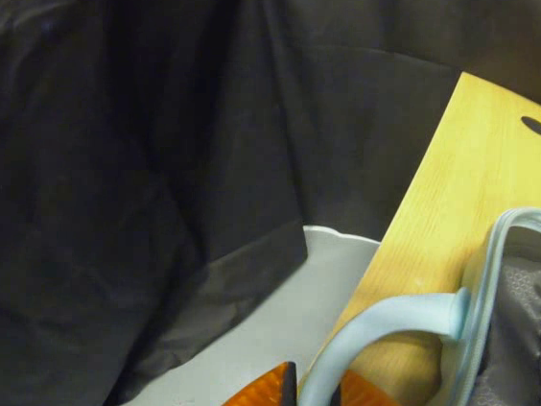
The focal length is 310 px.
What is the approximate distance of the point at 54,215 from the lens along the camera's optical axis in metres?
0.357

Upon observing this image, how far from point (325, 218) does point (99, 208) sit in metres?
0.671

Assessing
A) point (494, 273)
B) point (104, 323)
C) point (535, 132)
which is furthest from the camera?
point (104, 323)

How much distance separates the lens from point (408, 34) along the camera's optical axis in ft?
1.382

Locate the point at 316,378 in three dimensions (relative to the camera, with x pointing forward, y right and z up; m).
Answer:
(0.098, 0.015, -0.076)

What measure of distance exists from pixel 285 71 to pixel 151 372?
34.27 inches

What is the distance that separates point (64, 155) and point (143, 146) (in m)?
0.133

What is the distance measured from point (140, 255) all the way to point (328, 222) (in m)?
0.597

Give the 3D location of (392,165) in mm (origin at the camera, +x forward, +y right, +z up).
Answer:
(662, 276, 104)

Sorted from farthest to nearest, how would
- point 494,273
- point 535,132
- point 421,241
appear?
point 535,132, point 421,241, point 494,273

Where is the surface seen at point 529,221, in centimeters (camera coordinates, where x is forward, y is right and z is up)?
(12.5, 14.2, -0.6)

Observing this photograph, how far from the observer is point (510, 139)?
0.938ft

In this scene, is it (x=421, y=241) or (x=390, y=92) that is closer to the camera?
(x=421, y=241)

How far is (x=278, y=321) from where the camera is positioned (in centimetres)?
77.9

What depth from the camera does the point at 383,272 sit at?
181mm

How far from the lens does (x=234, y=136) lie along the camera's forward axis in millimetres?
588

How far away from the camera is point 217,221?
0.649 m

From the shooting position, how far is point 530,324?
0.130 m

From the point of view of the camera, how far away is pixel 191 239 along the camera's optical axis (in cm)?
61.9

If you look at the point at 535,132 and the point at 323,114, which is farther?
the point at 323,114

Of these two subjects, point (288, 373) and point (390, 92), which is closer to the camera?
point (288, 373)

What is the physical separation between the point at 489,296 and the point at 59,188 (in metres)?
0.468

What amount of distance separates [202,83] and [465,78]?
1.443 ft
